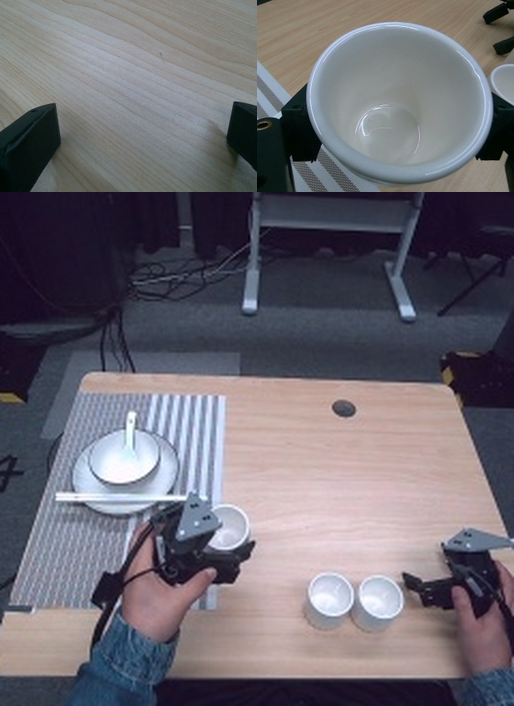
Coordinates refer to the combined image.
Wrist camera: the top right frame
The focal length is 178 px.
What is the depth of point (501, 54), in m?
0.301
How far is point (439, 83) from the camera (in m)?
0.099
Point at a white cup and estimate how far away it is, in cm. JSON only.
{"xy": [398, 102], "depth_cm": 12.7}
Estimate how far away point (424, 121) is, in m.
0.113
